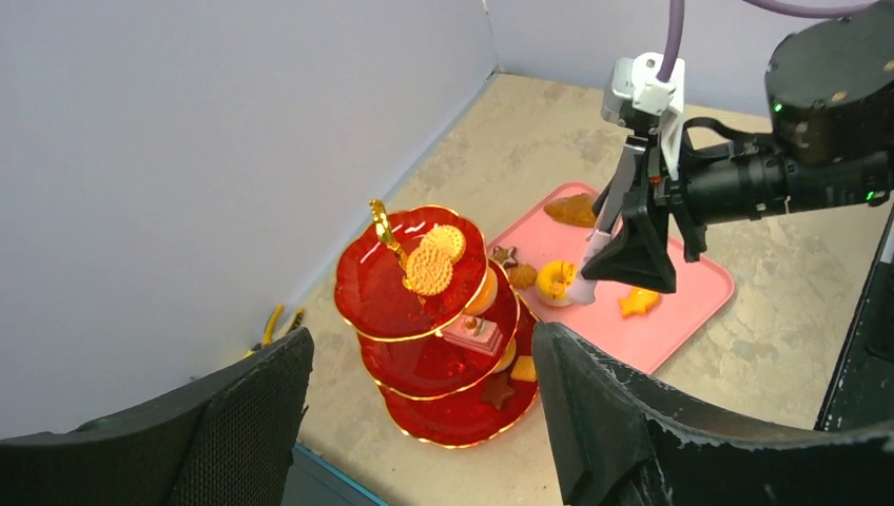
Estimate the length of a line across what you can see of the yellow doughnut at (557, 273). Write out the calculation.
Physical size ≈ 6.4 cm
Opposite edges: (551, 305), (558, 261)
Size in pixels = √((558 − 551)² + (305 − 261)²) = 45 px
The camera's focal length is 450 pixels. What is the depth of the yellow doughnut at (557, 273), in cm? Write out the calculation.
Depth = focal length × physical size / size in pixels = 450 × 6.4 / 45 = 64.0 cm
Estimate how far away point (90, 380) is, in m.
0.597
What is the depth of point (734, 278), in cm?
59.3
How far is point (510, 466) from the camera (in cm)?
54.4
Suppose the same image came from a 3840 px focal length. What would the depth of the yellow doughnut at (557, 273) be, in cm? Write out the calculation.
Depth = focal length × physical size / size in pixels = 3840 × 6.4 / 45 = 546.1 cm
